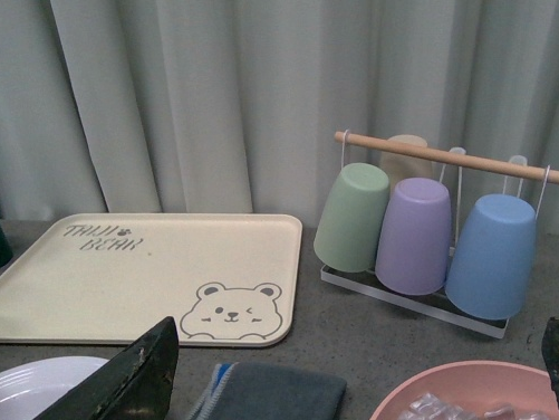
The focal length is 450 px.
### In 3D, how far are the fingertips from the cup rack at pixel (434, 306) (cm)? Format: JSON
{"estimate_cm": 43.0}

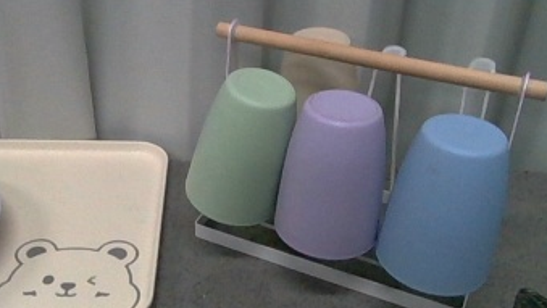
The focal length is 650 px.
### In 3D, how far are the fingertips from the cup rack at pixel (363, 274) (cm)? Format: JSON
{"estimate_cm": 43.6}

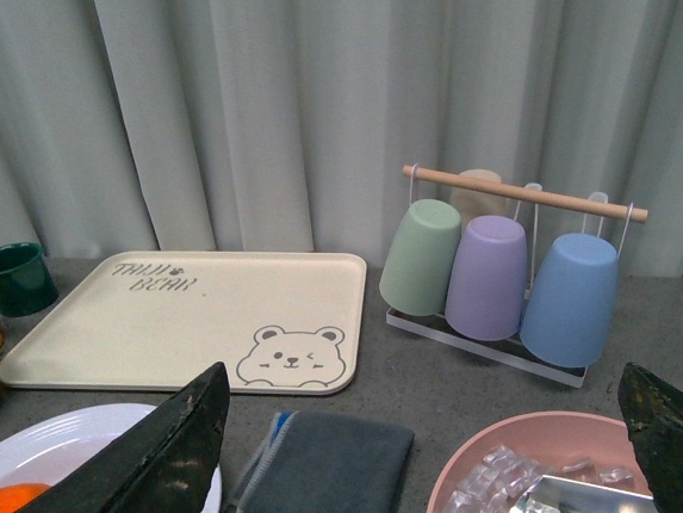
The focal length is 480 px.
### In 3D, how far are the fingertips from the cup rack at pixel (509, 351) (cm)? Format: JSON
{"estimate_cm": 43.3}

